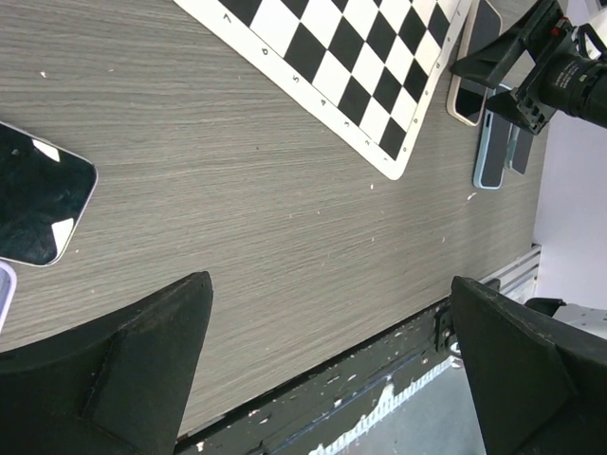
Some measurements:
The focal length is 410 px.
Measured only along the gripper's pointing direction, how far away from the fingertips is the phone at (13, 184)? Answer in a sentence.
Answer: For the fingertips to be even with the phone at (13, 184), the arm must advance 8.3 cm.
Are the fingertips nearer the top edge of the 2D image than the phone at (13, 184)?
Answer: No.
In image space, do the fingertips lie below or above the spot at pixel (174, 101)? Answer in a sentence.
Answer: The fingertips appear below the spot at pixel (174, 101) in the photo.
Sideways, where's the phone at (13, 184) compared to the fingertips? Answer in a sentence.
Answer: Relative to the jaws, the side-to-side position of the phone at (13, 184) is 17.7 cm left.
